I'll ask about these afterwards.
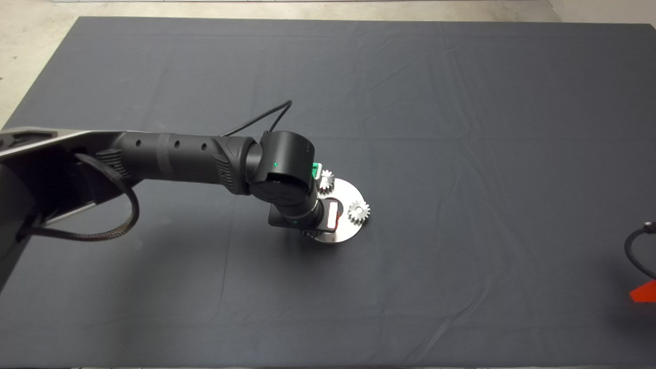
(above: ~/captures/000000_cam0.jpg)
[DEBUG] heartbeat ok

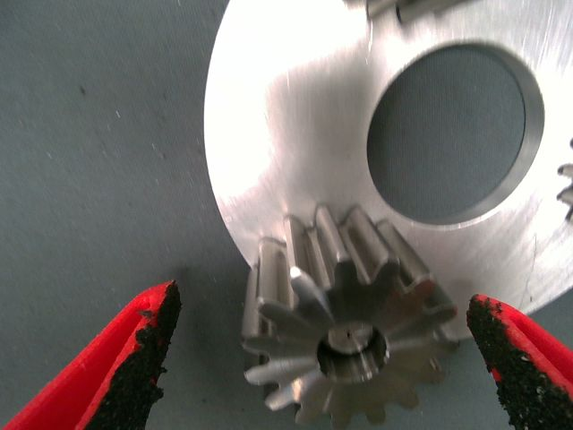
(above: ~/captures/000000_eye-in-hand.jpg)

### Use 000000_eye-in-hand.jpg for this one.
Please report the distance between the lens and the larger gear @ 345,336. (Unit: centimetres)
about 8.5cm

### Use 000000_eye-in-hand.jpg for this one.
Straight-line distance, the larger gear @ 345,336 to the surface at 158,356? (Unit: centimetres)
about 4.4cm

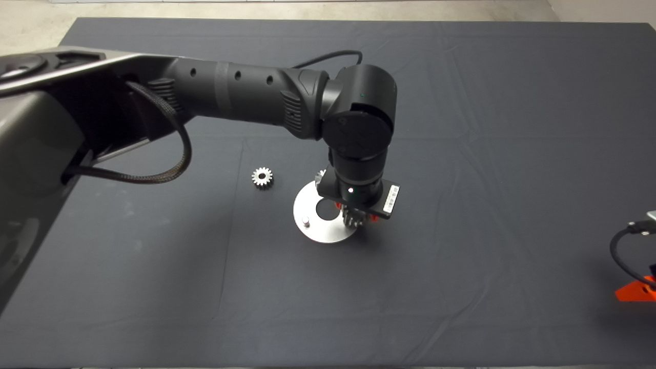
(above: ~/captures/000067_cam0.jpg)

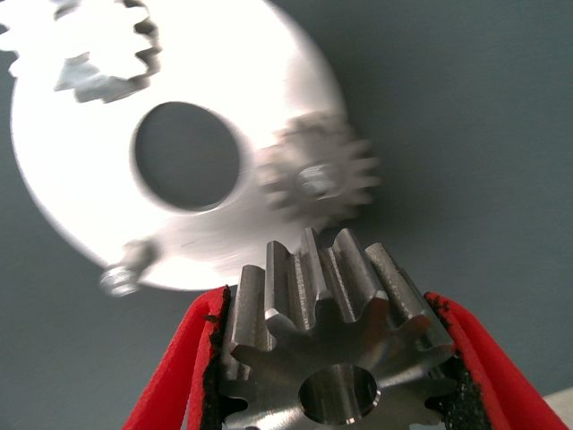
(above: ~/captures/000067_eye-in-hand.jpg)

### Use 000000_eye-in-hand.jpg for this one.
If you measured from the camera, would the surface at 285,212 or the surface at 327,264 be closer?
the surface at 327,264

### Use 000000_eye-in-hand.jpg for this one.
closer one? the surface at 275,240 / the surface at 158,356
the surface at 158,356

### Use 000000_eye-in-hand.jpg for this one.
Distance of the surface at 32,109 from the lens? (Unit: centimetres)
about 9.3cm

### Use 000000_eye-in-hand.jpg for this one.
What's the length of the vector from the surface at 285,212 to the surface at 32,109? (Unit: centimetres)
about 7.3cm

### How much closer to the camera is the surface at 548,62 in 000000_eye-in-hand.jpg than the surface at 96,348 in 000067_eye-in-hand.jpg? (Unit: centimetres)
10.6cm

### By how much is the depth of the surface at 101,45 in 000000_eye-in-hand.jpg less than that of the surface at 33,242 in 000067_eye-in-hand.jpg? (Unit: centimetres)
7.8cm

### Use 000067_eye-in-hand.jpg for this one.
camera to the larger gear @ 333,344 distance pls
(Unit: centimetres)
about 6.7cm

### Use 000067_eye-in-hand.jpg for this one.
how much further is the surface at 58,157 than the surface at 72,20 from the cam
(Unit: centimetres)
about 3.0cm

